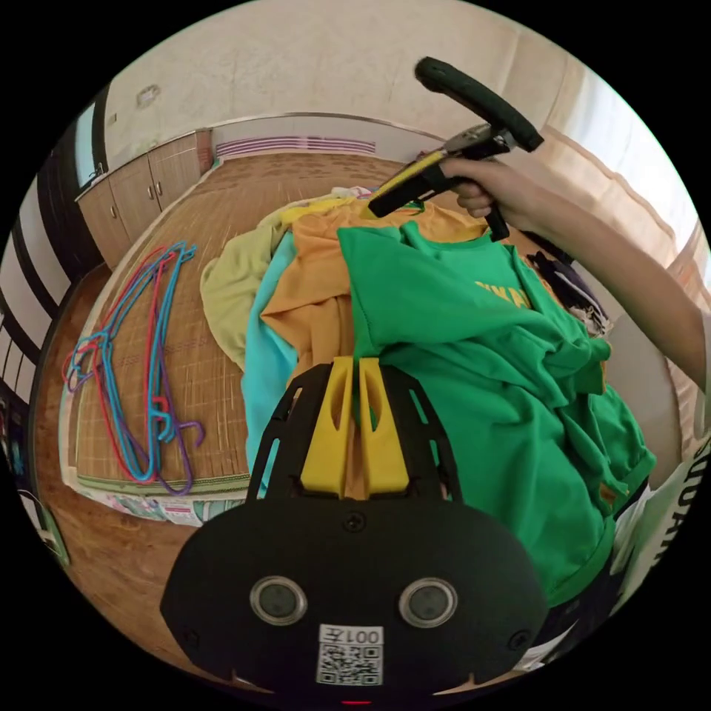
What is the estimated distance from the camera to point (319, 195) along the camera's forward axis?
1.784 ft

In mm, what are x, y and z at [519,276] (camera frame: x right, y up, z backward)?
(335, 173, -337)

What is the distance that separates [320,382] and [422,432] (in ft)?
0.175

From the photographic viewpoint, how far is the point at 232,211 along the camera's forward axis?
1.442 ft

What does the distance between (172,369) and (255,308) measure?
145 mm

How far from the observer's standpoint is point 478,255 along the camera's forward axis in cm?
33.5

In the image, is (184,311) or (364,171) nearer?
(184,311)

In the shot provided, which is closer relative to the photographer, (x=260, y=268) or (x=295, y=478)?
(x=295, y=478)

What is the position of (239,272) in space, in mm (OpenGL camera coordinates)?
(-179, 130, -265)

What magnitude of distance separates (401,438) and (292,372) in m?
0.121

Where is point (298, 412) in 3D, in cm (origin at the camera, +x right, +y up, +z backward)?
(-2.6, -2.3, -8.5)

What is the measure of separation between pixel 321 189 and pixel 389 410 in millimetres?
812

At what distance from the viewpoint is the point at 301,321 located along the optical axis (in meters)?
0.201

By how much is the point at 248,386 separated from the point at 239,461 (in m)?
0.084

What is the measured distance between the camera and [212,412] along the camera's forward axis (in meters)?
0.191

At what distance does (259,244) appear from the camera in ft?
0.913

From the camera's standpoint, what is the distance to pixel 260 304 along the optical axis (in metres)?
0.208

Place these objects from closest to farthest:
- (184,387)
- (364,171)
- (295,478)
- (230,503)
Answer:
1. (295,478)
2. (230,503)
3. (184,387)
4. (364,171)

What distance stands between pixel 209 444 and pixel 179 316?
205 mm

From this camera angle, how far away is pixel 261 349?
183mm

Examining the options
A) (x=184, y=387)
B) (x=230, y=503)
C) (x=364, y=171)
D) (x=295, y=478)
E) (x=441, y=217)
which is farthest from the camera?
(x=364, y=171)

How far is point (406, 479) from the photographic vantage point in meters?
0.062

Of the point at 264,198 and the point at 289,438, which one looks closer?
the point at 289,438
